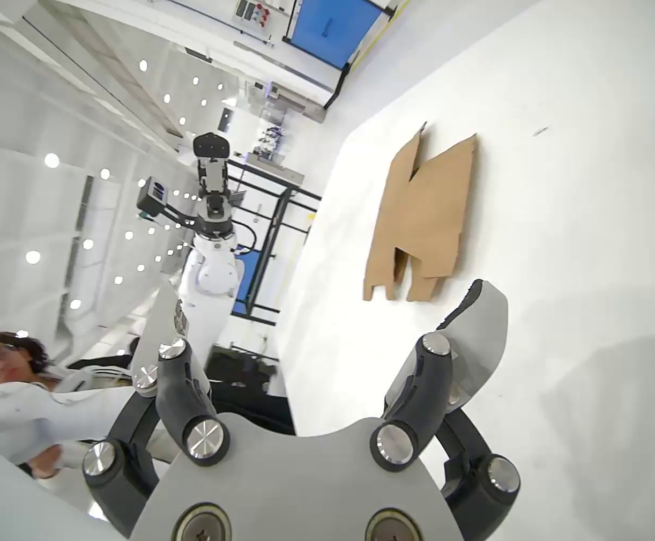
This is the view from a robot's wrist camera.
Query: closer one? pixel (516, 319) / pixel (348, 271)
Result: pixel (516, 319)
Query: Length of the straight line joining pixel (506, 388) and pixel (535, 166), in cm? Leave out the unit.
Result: 15.7
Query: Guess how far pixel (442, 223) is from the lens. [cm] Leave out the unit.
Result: 24.4
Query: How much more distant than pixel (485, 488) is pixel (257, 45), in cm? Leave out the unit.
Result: 313.5
